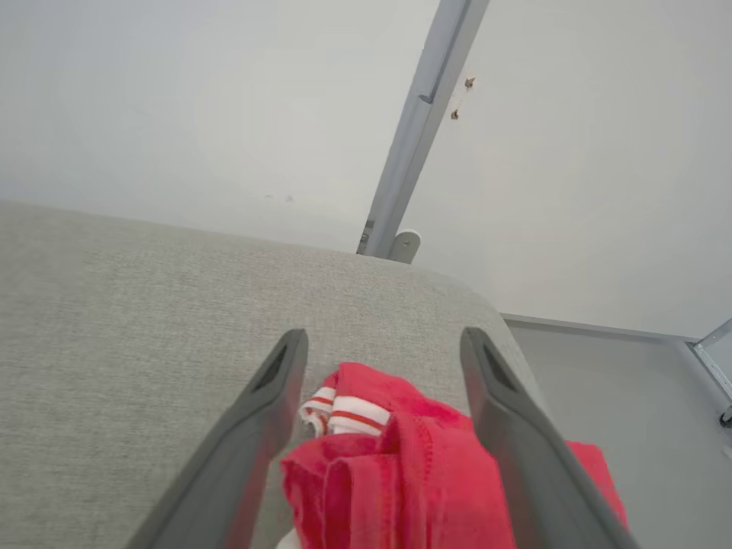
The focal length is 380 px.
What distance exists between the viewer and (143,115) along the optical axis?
38.0cm

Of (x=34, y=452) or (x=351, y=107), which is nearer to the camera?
(x=34, y=452)

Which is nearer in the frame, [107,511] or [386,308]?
[107,511]

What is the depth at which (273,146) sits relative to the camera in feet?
1.401

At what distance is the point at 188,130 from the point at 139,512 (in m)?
0.351

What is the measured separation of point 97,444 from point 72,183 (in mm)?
342

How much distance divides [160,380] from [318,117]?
0.307 m

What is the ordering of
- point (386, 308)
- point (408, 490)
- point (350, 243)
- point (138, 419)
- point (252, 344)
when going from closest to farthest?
point (408, 490) → point (138, 419) → point (252, 344) → point (386, 308) → point (350, 243)

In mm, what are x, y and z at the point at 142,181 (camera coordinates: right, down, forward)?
(-250, -105, 428)

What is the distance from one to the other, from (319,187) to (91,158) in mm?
243

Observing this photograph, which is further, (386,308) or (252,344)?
(386,308)

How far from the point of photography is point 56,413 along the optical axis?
0.199 m

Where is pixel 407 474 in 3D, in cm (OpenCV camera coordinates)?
(1.8, 8.6, 16.2)

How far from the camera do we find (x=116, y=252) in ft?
0.981

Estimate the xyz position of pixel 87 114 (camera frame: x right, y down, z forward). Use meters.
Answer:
(-0.273, -0.157, 0.371)

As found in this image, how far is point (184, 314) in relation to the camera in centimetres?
27.2

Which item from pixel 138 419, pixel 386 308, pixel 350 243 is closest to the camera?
pixel 138 419

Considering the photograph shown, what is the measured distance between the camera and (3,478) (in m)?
0.172

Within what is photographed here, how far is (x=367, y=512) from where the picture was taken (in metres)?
0.148

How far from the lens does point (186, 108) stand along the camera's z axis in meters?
0.384

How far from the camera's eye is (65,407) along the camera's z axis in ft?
0.664

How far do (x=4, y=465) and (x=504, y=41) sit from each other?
0.562 metres

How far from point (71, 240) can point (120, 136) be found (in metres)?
0.152
